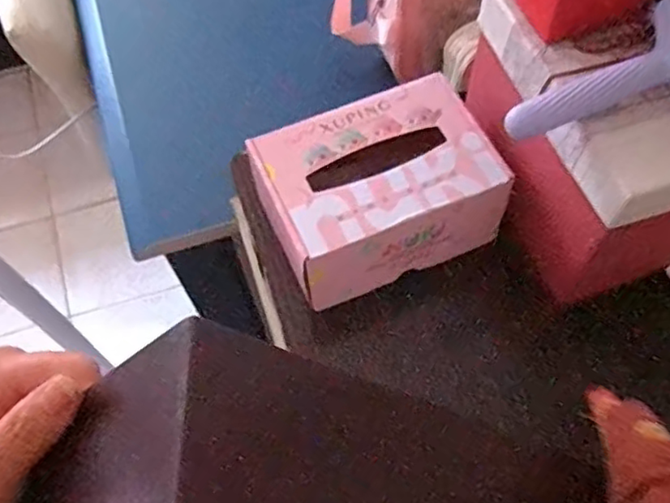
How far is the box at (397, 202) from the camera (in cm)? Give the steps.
Edge pixels: (272, 229), (491, 142)
Actual size ≈ 20.0 cm
Apparent size = √((491 - 272)² + (229 - 142)²) = 236 px
Focal length ≈ 620 px
Depth = focal length · actual size / apparent size = 620 · 20.0 / 236 = 52.5 cm
